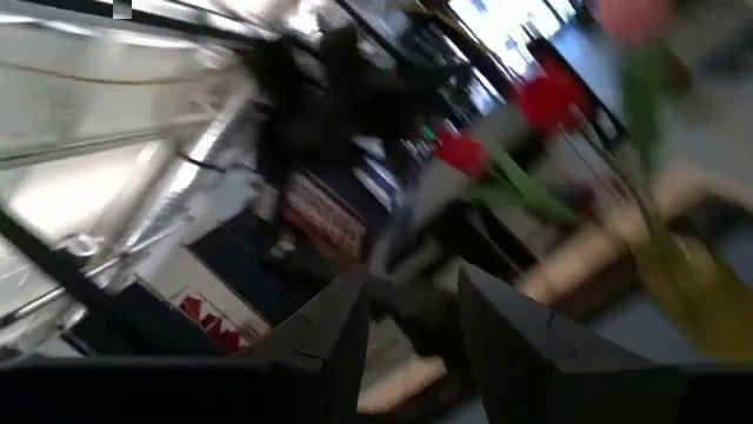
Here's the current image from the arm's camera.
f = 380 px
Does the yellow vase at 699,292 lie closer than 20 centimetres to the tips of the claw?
No

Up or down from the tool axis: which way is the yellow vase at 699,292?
Down

